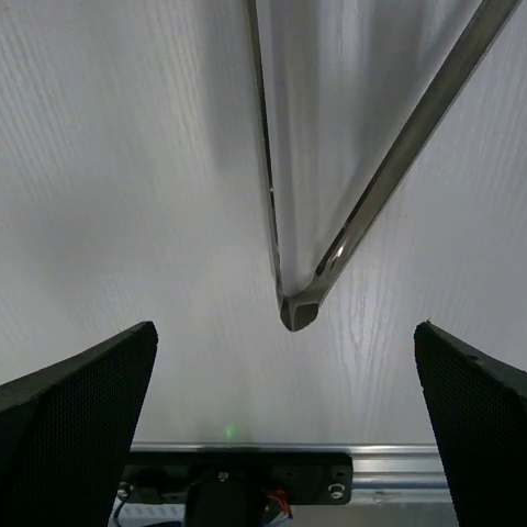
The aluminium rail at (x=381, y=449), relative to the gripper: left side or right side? right
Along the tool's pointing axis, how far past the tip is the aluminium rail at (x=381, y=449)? 2.2 centimetres
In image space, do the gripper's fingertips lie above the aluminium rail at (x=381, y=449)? yes
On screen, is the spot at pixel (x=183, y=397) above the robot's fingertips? no
